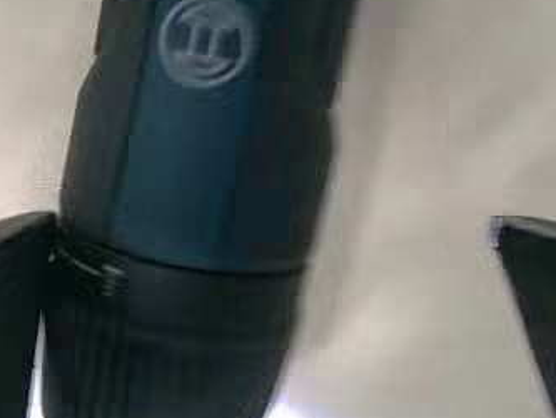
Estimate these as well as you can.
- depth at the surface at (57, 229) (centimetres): 9.0
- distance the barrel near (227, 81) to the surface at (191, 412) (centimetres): 4.4
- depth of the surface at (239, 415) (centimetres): 9.2
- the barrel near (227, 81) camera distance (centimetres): 7.7
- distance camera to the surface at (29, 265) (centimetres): 8.5
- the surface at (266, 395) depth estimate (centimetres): 9.4
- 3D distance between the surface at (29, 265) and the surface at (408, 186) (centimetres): 5.9
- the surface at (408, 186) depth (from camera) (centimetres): 10.7
